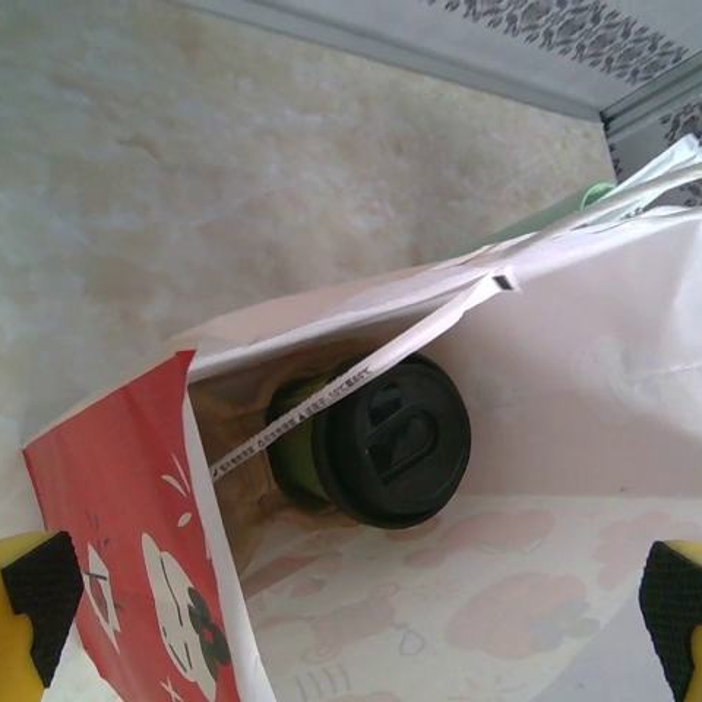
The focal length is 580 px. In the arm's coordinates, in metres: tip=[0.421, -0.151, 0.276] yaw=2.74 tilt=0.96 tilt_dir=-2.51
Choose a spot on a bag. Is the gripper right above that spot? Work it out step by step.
Bag: at (607, 342)
Where the gripper would land: (59, 548)
Offset right in the image: about 0.167 m
Offset up in the image: about 0.090 m
Image right, in the arm's axes = (cos(yaw), sin(yaw)) = (cos(2.74), sin(2.74)) = (-0.920, 0.391)
Image up, in the arm's axes = (-sin(yaw), cos(yaw)) = (-0.391, -0.920)
Move = offset right * image right + offset up * image up = 0.167 * (-0.920, 0.391) + 0.090 * (-0.391, -0.920) = (-0.189, -0.018) m
Goal = tip + move = (0.421, -0.151) + (-0.189, -0.018) = (0.232, -0.169) m
Length of the move = sqrt((-0.189)^2 + (-0.018)^2) = 0.190 m
Lined up (within 0.02 m)? 0.190 >= 0.02, so no
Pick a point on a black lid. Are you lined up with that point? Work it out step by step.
Black lid: at (392, 442)
Where the gripper would land: (59, 548)
Offset right in the image: about 0.112 m
Offset up in the image: about 0.051 m
Image right, in the arm's axes = (cos(yaw), sin(yaw)) = (cos(2.74), sin(2.74)) = (-0.920, 0.391)
Image up, in the arm's axes = (-sin(yaw), cos(yaw)) = (-0.391, -0.920)
Move = offset right * image right + offset up * image up = 0.112 * (-0.920, 0.391) + 0.051 * (-0.391, -0.920) = (-0.123, -0.003) m
Goal = tip + move = (0.421, -0.151) + (-0.123, -0.003) = (0.298, -0.154) m
Length of the move = sqrt((-0.123)^2 + (-0.003)^2) = 0.123 m
Lined up (within 0.02 m)? 0.123 >= 0.02, so no
